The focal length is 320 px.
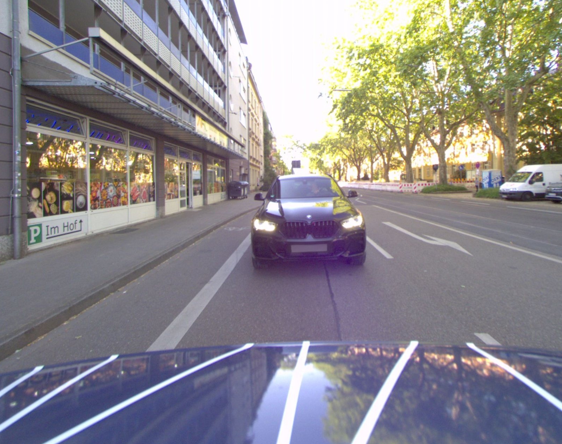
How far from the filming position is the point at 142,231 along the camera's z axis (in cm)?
1039

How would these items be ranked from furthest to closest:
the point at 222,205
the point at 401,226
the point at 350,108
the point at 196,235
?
the point at 350,108, the point at 222,205, the point at 401,226, the point at 196,235

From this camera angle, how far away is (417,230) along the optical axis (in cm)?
988

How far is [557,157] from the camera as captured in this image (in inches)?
1044

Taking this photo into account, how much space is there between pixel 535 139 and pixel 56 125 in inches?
1524

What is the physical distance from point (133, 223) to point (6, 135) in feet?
17.0

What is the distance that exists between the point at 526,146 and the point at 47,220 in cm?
3887

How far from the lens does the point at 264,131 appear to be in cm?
5640

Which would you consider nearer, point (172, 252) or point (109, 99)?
point (109, 99)

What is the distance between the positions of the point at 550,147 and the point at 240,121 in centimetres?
2985

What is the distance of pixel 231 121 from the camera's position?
26.0 m

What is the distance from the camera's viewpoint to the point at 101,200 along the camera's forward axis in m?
8.96

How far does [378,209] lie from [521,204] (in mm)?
9559

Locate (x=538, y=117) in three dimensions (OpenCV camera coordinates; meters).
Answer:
(24.57, -9.84, 27.42)

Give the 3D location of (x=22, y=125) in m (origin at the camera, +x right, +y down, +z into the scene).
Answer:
(-4.81, -1.85, 6.25)

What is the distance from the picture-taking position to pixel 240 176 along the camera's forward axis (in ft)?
100

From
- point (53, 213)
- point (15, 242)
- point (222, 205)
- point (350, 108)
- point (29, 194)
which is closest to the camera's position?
point (15, 242)

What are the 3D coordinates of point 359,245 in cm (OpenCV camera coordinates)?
(133, 37, 528)

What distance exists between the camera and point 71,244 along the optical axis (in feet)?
25.8

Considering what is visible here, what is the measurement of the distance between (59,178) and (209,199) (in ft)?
24.3

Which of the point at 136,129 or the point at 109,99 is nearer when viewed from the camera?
the point at 109,99

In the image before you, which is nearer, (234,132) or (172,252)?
(172,252)

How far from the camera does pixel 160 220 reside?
12541 millimetres
